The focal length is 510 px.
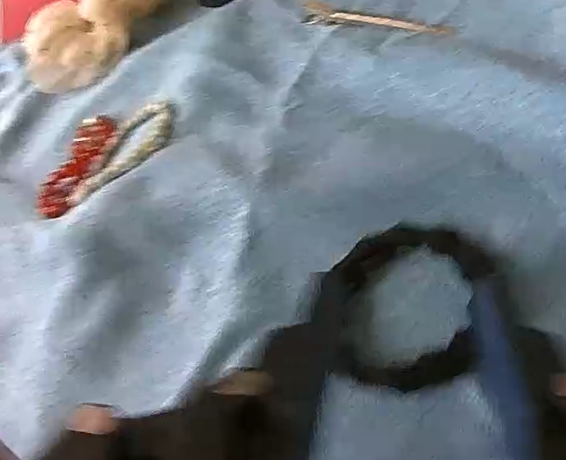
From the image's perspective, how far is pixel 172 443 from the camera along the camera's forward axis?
0.074 metres

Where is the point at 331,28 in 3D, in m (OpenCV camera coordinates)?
(0.022, -0.102, 0.242)

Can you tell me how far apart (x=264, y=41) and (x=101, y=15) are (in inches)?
5.03

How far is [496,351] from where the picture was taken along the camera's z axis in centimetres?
9.4

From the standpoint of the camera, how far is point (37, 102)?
0.328 metres

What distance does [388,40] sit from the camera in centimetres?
22.0

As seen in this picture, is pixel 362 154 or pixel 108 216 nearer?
pixel 362 154

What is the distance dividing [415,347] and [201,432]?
87 mm

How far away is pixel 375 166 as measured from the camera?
18.2 cm

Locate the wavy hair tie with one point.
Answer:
[407, 312]

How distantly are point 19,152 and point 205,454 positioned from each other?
0.297 m

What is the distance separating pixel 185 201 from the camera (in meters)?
0.209

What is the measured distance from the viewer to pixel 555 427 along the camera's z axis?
69mm

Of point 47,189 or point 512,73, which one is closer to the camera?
point 512,73

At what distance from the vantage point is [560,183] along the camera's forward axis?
145mm

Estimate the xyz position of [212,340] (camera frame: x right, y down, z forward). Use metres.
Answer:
(-0.026, 0.039, 0.175)

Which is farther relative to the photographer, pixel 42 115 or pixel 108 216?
pixel 42 115

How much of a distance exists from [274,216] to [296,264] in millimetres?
23
